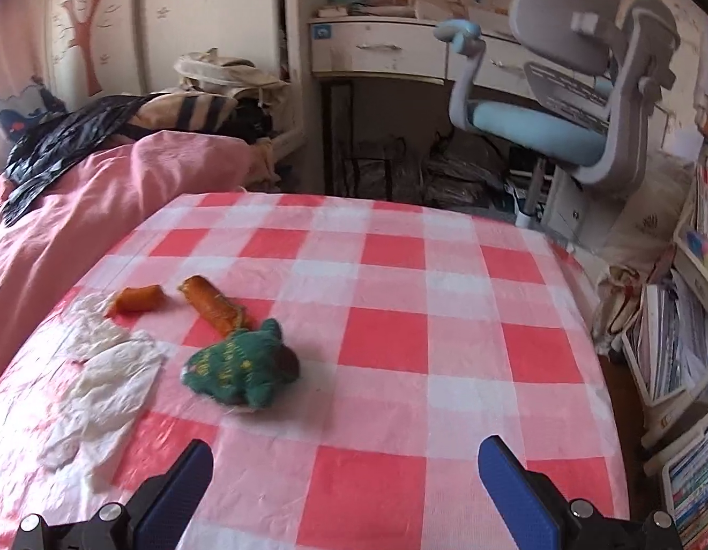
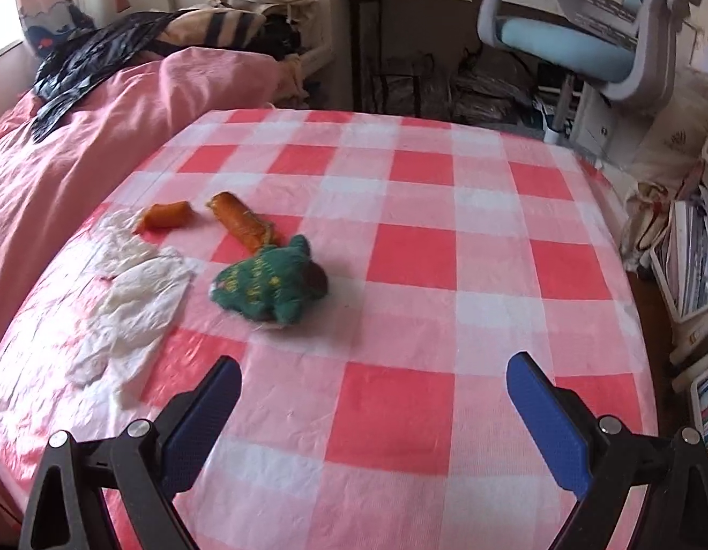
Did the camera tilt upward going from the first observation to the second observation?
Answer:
no
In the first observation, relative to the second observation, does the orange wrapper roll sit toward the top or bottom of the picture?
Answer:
bottom
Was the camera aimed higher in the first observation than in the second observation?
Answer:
yes
